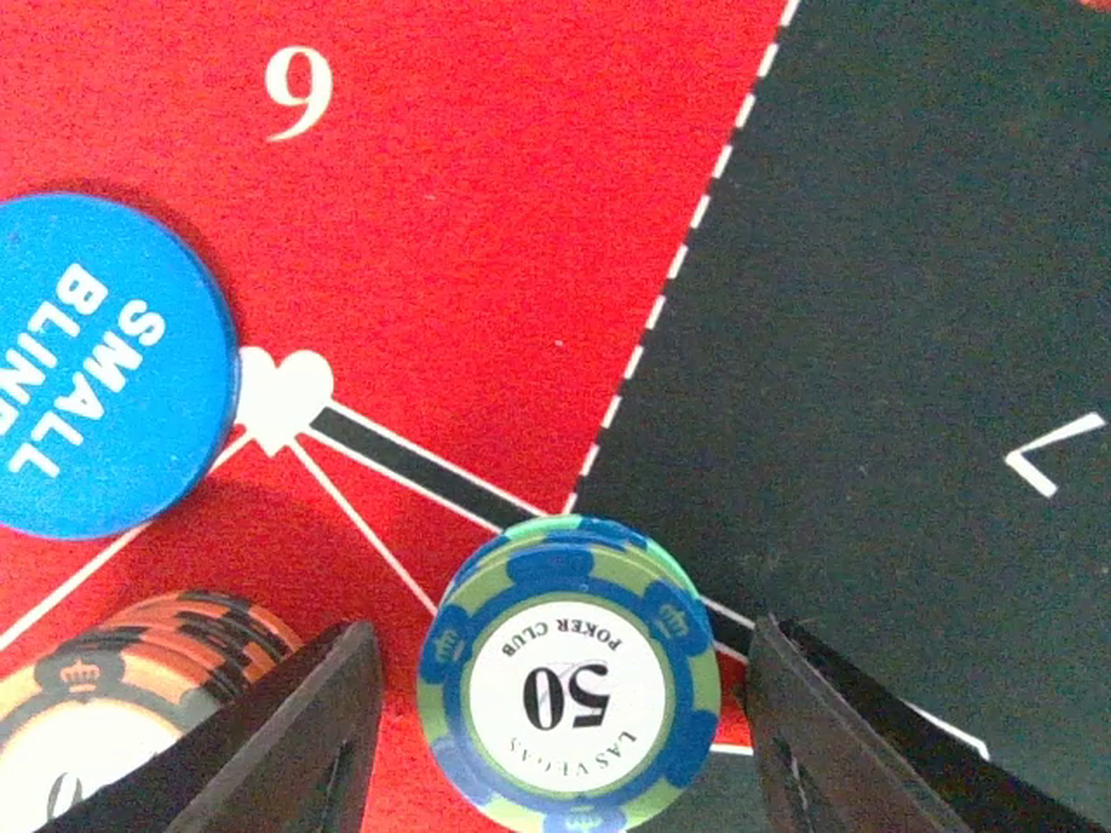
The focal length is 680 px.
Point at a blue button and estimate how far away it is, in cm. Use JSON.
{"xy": [117, 334], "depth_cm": 9.4}
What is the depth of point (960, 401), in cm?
9.4
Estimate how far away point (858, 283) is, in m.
0.09
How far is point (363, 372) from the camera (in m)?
0.10
